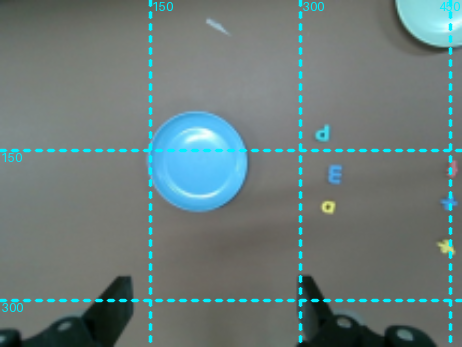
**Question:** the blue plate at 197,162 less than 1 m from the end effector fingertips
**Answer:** yes

